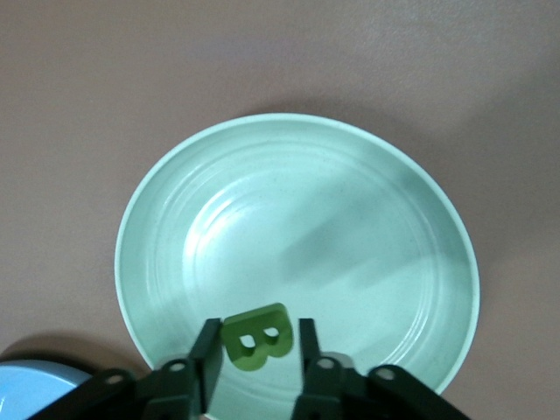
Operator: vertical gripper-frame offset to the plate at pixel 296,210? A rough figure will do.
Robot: 6 centimeters up.
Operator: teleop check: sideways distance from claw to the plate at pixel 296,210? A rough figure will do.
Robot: 2 centimeters to the right.
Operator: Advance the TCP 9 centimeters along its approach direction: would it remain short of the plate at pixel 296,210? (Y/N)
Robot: N.
